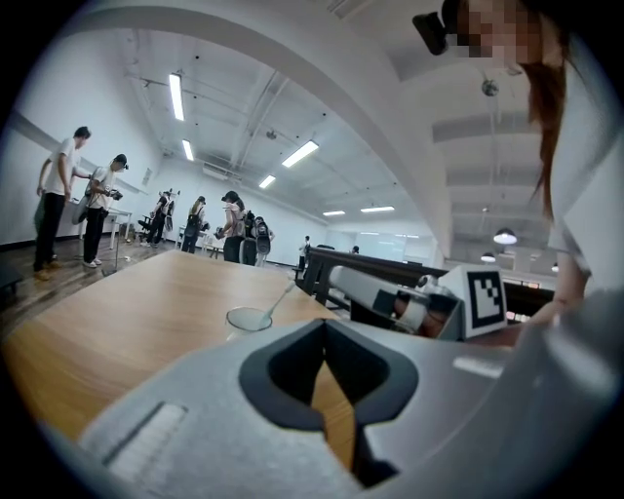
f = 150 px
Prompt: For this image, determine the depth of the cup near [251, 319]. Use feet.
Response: 0.7 feet

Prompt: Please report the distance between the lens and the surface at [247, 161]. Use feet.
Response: 13.0 feet

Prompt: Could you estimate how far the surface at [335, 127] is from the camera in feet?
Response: 7.4 feet

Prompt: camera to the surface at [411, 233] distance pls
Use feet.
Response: 14.2 feet

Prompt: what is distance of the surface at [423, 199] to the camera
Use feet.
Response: 5.6 feet

